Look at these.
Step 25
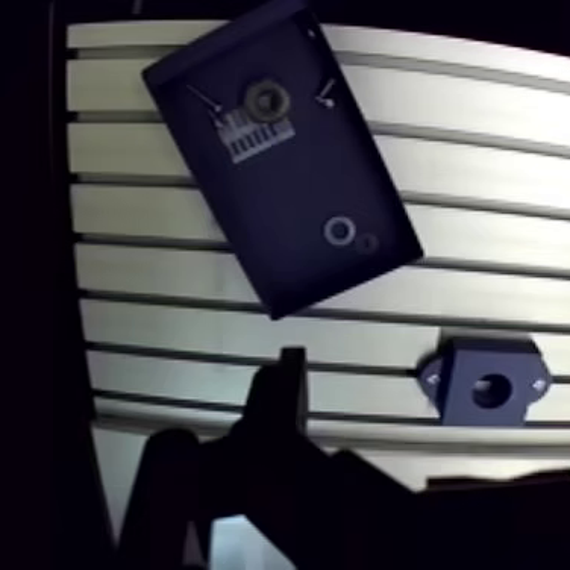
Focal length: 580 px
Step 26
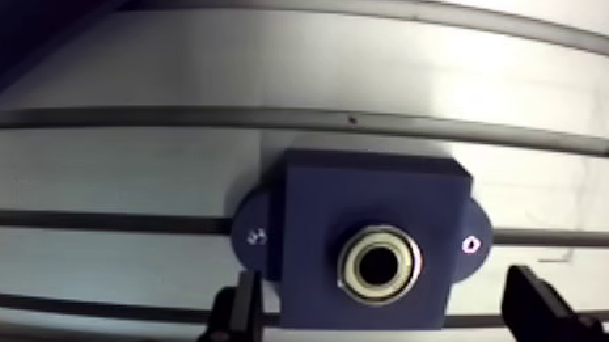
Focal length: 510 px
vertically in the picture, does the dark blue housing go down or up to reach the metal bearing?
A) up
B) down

B

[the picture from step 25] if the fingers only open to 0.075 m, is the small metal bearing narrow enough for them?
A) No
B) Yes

B

